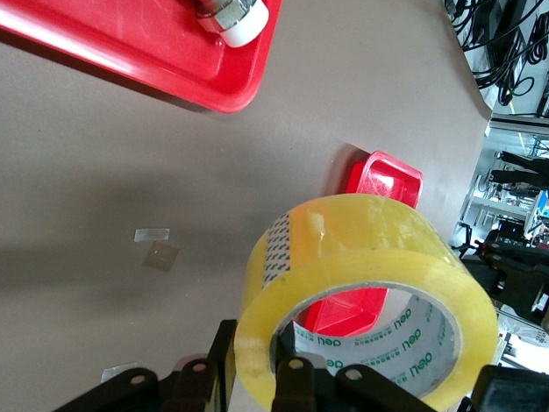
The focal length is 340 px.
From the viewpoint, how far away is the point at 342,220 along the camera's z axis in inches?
5.39

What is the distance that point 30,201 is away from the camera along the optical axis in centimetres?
22.5

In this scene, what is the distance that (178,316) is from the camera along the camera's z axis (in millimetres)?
348

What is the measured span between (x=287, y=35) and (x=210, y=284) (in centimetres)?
27.4

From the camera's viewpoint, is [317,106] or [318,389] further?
[317,106]

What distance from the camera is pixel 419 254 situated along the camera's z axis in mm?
118

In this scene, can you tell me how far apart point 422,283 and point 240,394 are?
43.8 centimetres

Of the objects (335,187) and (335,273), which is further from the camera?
(335,187)

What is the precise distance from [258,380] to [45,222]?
188 mm

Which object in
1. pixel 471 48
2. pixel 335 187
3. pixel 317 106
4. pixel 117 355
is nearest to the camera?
pixel 117 355

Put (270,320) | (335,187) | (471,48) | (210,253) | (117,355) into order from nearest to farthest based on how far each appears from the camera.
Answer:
(270,320)
(117,355)
(210,253)
(335,187)
(471,48)

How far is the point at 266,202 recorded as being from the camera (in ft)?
1.306

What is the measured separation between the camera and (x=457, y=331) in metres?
0.135

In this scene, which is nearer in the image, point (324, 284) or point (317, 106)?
point (324, 284)

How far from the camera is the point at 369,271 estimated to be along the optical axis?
4.75 inches

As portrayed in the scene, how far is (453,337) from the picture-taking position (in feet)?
0.460

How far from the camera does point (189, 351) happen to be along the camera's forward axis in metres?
0.375

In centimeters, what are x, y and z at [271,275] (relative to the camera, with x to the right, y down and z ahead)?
(-0.1, 2.6, 12.8)

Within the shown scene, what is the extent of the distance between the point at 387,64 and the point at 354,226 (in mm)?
459

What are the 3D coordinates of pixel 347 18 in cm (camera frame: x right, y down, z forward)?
(8.9, -22.8, 41.2)

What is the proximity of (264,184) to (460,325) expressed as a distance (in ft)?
0.913

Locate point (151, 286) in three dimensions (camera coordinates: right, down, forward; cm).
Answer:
(-11.4, 7.4, 31.4)

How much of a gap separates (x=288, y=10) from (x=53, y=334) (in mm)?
356
